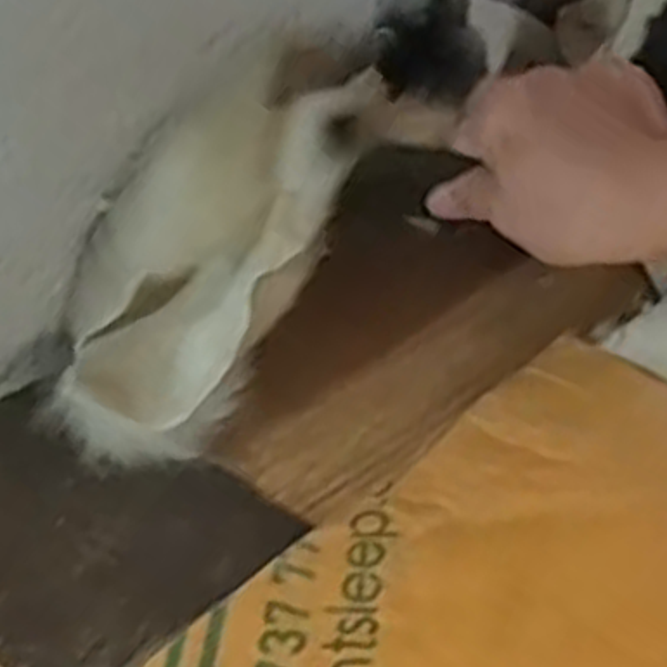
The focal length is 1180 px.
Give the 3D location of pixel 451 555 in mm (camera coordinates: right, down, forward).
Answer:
(49, 93, 487)

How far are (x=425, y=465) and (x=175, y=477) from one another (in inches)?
4.49

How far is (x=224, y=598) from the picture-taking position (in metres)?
0.488

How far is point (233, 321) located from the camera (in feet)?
1.690

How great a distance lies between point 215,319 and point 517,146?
14.9cm

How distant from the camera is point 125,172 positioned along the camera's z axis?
579 millimetres

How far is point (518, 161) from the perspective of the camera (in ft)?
1.573

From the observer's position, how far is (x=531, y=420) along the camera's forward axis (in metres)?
0.542

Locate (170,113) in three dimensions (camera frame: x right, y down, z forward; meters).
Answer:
(-0.076, -0.102, 0.575)

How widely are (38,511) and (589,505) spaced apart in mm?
246

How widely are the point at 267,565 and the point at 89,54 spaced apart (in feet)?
0.793

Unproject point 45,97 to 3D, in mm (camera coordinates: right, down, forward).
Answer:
(-126, -102, 543)

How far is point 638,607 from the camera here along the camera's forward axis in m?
0.450

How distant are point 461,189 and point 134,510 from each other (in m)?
0.205

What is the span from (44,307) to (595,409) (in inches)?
10.51

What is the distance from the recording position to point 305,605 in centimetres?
47.8

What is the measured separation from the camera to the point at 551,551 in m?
0.479

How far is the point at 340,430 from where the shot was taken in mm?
563
